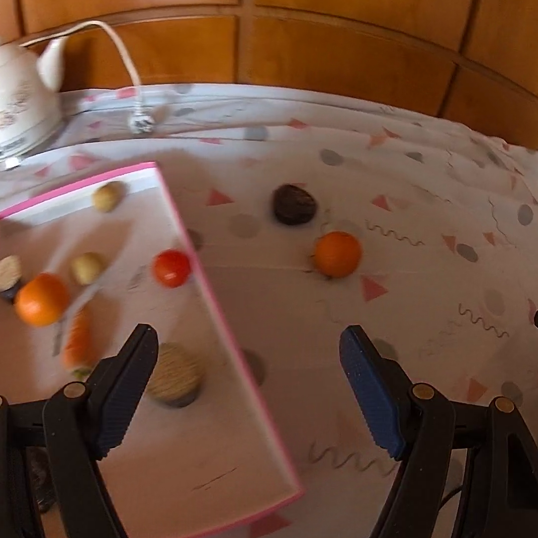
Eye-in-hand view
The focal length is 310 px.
Going straight from the white teapot at pixel column 10, row 109 to the carrot at pixel column 78, row 340 covers 335 mm.
Side to side, the width of the dark round fruit at pixel column 294, row 204 is about 44 mm.
The tomato at pixel column 171, row 267 measures 30 mm across.
Relative to the camera, the pink-rimmed tray at pixel column 172, row 318 sits at a depth of 210 mm.
